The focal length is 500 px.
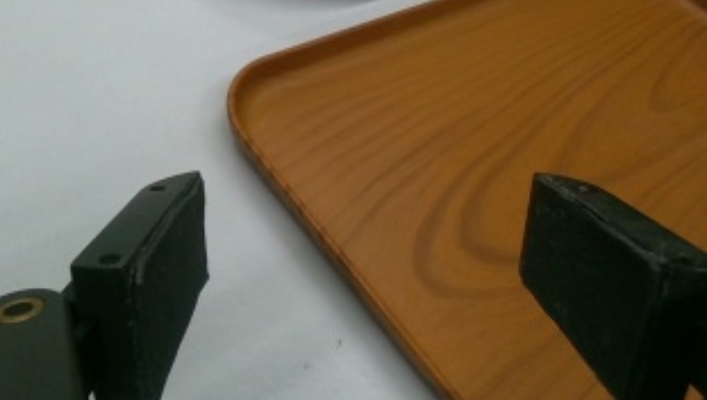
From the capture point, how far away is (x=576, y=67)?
0.298m

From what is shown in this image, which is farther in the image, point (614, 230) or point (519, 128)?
point (519, 128)

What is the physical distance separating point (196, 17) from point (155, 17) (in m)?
0.020

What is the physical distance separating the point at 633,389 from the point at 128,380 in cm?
7.5

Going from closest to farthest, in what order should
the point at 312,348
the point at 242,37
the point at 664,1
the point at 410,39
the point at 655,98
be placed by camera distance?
1. the point at 312,348
2. the point at 242,37
3. the point at 410,39
4. the point at 655,98
5. the point at 664,1

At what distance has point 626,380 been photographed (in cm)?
7.8

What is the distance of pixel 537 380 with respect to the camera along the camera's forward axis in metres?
0.176

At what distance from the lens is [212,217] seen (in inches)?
7.07

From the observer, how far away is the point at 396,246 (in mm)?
191

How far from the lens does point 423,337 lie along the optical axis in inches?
6.81

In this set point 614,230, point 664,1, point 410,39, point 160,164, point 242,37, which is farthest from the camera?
point 664,1

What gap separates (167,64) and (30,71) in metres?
0.055

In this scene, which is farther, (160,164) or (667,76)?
(667,76)

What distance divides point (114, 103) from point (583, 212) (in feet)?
0.589

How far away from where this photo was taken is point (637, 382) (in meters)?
0.076

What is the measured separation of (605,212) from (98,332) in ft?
0.273

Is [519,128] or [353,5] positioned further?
[353,5]

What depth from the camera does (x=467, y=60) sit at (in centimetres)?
27.1

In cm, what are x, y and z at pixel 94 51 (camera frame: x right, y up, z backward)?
(-11.4, 6.6, -20.8)

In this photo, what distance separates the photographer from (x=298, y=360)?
15.9cm

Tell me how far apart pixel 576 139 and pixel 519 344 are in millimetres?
124

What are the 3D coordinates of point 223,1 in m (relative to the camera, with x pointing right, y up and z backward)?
(-0.068, 0.103, -0.251)

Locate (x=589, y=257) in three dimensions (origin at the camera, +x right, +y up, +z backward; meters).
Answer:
(0.040, -0.010, -0.086)
